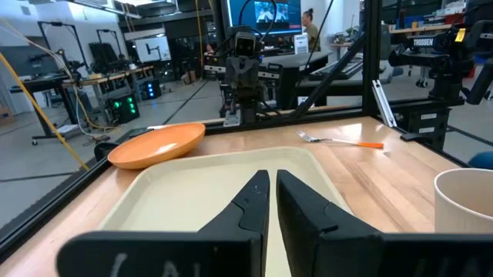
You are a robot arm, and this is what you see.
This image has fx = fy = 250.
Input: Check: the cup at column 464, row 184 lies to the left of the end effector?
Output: no
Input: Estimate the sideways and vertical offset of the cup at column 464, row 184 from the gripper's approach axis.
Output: right by 19.6 cm, down by 6.4 cm
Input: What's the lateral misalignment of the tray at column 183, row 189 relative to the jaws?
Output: left by 13.6 cm
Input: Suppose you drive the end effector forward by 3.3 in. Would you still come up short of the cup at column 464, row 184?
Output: yes
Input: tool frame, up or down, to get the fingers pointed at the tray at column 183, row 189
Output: down
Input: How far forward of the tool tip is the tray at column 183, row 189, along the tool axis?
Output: approximately 32.2 cm
